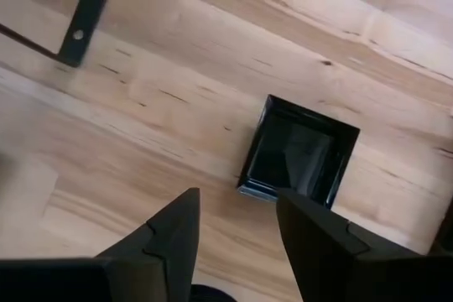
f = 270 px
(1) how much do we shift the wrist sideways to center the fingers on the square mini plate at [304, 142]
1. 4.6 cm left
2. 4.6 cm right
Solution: 2
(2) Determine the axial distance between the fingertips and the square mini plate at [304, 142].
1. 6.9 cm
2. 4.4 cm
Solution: 1
